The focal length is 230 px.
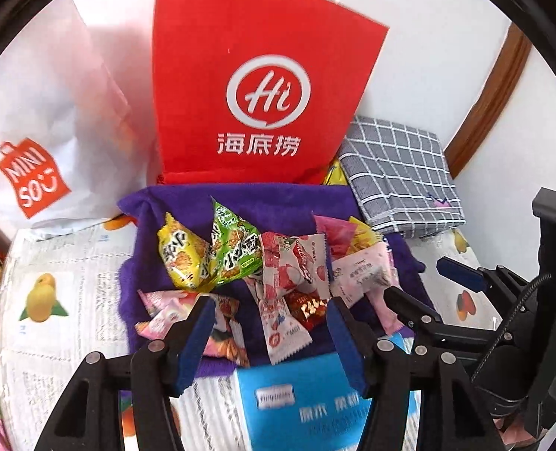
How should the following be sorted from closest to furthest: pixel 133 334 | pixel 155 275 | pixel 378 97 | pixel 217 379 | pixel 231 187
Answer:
pixel 133 334, pixel 217 379, pixel 155 275, pixel 231 187, pixel 378 97

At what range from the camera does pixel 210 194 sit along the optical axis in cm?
26.9

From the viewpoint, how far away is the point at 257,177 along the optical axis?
29.0 cm

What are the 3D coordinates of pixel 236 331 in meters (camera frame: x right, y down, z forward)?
(-0.033, 0.086, 0.171)

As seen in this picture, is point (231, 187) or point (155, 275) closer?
point (155, 275)

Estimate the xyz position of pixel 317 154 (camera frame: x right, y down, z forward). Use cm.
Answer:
(5.0, -9.1, 28.2)

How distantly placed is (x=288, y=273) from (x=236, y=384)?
4.00 inches

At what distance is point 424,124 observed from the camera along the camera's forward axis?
1.377 ft

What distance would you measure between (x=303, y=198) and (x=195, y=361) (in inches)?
10.06

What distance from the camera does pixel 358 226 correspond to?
25.0 cm

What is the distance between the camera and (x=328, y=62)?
0.183 m

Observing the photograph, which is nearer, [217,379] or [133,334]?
[133,334]

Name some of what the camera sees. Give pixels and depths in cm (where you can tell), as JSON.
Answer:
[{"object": "fruit-printed tablecloth", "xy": [51, 282]}, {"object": "red Haidilao paper bag", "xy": [260, 81], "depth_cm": 18.6}, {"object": "white Miniso bag", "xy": [40, 140]}, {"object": "blue tissue pack", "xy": [304, 401], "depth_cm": 12.5}, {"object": "purple towel", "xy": [237, 203], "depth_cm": 28.3}]

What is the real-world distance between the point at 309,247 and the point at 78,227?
11.47 inches

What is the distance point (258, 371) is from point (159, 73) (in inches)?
10.06

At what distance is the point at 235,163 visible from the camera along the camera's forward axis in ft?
0.865

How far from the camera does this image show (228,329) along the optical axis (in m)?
0.163

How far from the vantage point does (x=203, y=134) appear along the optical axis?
8.67 inches
